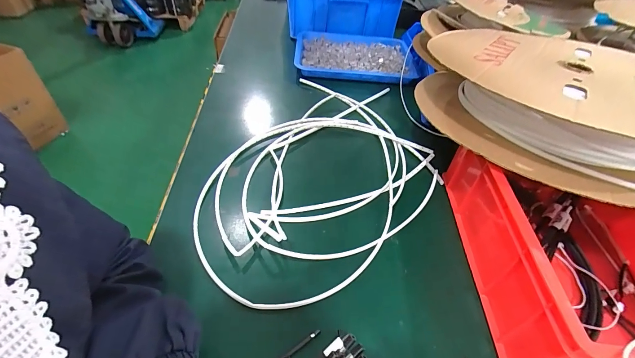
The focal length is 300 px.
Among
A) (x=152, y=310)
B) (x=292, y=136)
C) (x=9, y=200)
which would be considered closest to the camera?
(x=9, y=200)

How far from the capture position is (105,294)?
279 millimetres

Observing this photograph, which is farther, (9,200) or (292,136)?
(292,136)

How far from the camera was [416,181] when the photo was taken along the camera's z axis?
0.532 m

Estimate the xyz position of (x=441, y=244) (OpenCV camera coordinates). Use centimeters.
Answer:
(18.9, 10.0, 45.4)

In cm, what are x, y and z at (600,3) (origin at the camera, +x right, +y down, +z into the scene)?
(68.8, -42.6, 72.2)

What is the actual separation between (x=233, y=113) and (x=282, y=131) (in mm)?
169

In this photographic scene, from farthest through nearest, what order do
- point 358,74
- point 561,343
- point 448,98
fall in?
point 358,74 → point 448,98 → point 561,343

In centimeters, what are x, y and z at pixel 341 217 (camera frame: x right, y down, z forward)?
(3.7, 6.1, 46.3)

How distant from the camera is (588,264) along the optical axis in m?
0.426

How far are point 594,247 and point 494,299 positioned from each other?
224mm

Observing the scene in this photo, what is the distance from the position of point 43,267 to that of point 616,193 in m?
0.541

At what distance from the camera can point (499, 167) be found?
0.378 metres

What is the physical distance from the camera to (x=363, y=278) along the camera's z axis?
394 millimetres

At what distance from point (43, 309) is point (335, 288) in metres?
0.282

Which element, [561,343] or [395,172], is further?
[395,172]

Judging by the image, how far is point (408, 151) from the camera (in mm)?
586

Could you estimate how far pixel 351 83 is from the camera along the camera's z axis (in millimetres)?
767

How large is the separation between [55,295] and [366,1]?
947 mm

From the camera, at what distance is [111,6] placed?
2118 millimetres

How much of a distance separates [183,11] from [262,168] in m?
2.519

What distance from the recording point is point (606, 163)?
1.231 feet

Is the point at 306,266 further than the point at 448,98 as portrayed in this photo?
No
